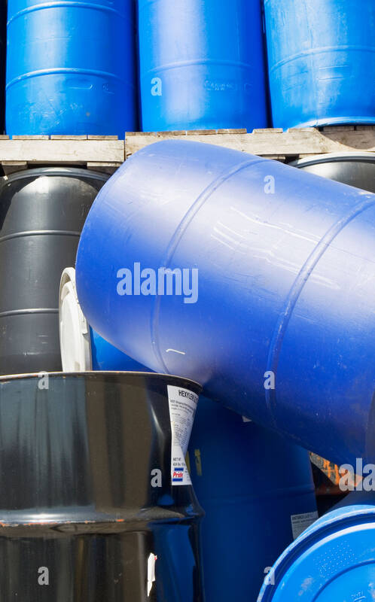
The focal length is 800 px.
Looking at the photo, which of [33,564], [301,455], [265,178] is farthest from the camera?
[301,455]

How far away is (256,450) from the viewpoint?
3303 millimetres

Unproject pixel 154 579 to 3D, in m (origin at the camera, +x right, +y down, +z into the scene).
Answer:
(-0.11, 0.90, 2.55)

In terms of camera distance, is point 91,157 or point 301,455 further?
point 91,157

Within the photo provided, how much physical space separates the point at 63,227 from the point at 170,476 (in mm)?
2111

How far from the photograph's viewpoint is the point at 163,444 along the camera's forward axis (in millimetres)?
2706

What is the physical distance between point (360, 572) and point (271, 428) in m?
0.59

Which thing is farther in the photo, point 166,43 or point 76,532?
point 166,43

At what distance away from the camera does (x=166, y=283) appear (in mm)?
2845

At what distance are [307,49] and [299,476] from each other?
253 centimetres

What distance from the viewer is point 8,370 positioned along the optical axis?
435cm

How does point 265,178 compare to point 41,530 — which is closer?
point 41,530

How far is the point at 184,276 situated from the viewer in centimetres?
281

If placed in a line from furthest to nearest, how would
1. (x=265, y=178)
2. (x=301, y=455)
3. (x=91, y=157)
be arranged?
(x=91, y=157) → (x=301, y=455) → (x=265, y=178)

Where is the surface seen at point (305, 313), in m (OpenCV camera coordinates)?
(0.38, 0.04, 2.59)

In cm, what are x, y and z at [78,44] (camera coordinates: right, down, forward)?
(-65, -152, 473)

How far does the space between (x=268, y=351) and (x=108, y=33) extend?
115 inches

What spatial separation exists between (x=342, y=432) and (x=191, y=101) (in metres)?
2.63

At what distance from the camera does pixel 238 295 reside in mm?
2705

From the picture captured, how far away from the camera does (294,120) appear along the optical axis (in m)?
4.65

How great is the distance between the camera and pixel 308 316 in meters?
2.59

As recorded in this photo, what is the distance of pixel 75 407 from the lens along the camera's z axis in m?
2.55

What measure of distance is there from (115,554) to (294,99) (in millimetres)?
3048
